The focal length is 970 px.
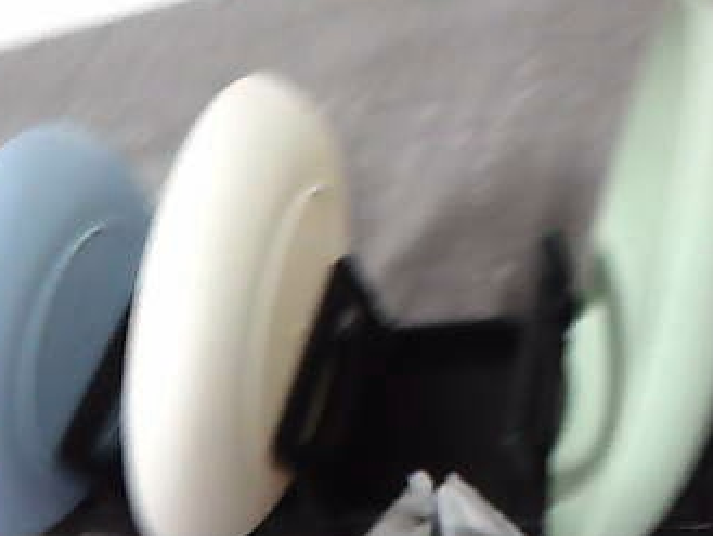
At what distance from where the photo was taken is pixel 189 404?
1.049 ft

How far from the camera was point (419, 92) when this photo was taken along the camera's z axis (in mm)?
646

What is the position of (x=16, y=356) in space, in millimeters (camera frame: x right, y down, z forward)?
(-139, 37, 416)

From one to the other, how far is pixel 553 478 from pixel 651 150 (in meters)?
0.135

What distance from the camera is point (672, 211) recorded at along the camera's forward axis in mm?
237

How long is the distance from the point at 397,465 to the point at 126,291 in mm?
159

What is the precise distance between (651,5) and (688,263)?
1.313 ft

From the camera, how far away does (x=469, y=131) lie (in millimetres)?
593

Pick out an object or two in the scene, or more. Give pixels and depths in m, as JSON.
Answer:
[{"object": "blue plate", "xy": [7, 324], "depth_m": 0.411}, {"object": "cream-white plate", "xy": [228, 304], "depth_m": 0.327}, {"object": "rack", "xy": [451, 387], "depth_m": 0.462}]

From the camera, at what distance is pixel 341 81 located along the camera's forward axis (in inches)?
27.51

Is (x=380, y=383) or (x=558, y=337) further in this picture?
(x=380, y=383)

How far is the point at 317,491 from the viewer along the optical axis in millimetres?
413

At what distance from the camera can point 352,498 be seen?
1.421 ft

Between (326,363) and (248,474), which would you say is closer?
(248,474)

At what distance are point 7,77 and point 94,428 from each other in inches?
24.82

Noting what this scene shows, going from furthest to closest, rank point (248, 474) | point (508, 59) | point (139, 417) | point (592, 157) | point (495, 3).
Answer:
1. point (495, 3)
2. point (508, 59)
3. point (592, 157)
4. point (248, 474)
5. point (139, 417)

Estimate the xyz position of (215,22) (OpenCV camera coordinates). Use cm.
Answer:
(-11.8, -20.8, 85.8)

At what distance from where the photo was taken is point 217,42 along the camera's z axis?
829 mm
